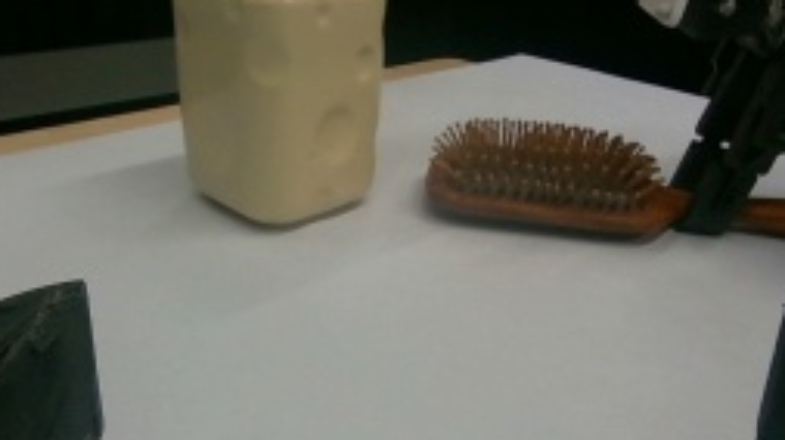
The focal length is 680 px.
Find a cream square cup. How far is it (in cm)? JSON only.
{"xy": [277, 29], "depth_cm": 28.8}
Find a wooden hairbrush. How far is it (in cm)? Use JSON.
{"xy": [532, 171], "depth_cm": 34.9}
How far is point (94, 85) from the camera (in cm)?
174.2
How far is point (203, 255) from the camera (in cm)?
31.7
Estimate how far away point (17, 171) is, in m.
0.40
